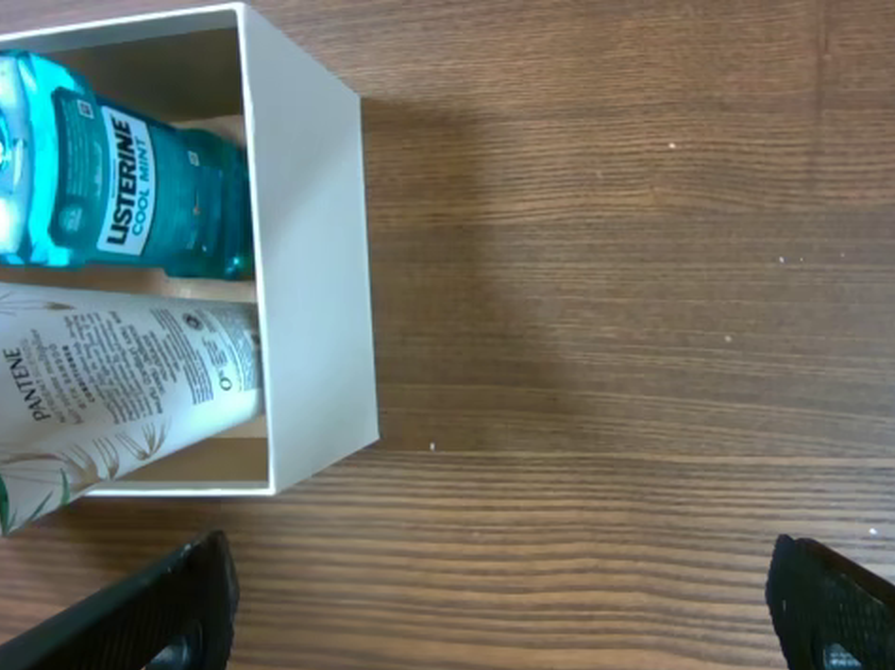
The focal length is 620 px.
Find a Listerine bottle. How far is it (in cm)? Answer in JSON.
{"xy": [67, 185], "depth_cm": 21.8}
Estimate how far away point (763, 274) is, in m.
0.29
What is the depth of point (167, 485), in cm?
24.9
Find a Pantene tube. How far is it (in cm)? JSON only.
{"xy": [80, 378], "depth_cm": 17.7}
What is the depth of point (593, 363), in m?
0.31
